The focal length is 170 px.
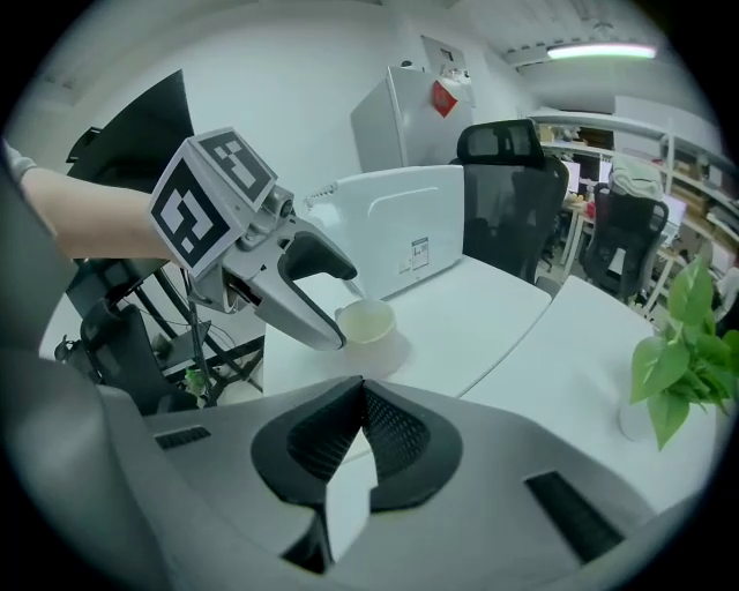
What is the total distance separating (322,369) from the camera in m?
0.29

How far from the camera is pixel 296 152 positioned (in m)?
0.87

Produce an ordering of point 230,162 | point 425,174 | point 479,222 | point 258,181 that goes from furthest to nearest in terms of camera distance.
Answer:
point 479,222 → point 425,174 → point 258,181 → point 230,162

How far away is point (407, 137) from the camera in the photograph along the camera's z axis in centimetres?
59.3

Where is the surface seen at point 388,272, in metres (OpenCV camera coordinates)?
(0.048, -0.040, 0.352)

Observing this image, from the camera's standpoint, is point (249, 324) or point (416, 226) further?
point (249, 324)

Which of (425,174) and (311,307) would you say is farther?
(425,174)

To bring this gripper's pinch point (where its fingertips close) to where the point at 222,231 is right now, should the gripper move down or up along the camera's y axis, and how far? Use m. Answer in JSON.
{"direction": "up", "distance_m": 0.091}

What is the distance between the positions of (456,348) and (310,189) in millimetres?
1189

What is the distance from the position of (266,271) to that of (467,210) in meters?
0.85

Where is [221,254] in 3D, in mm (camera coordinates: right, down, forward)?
(-99, -26, 99)

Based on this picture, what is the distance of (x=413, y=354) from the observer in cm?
27.5

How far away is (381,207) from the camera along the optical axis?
28.1 cm

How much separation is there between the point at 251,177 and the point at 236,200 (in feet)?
0.10

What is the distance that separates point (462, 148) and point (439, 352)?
2.672 ft

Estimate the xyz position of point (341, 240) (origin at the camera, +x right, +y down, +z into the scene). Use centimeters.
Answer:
(-4.5, -9.8, 31.9)

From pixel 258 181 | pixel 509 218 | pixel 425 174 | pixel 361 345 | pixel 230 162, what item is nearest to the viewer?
pixel 230 162

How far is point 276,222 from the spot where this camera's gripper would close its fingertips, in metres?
0.14

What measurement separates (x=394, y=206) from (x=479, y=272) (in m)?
0.29

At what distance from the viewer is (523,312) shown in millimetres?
279

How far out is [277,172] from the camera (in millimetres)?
892

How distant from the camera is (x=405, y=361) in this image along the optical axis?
0.880 ft

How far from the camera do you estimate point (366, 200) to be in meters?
0.27

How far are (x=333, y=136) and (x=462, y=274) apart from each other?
3.821 ft

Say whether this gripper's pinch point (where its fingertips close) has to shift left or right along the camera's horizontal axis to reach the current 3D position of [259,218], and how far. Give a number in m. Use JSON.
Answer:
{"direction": "left", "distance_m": 0.078}

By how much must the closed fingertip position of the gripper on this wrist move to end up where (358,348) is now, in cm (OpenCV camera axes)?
(-0.1, 1.7, 10.7)

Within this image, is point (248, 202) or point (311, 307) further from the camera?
point (311, 307)
